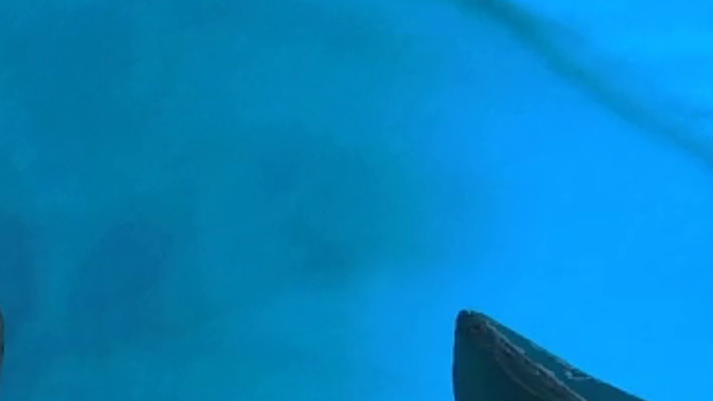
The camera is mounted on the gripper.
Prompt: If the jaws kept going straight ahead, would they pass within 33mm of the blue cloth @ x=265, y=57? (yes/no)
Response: yes

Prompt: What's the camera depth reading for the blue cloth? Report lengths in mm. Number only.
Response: 176

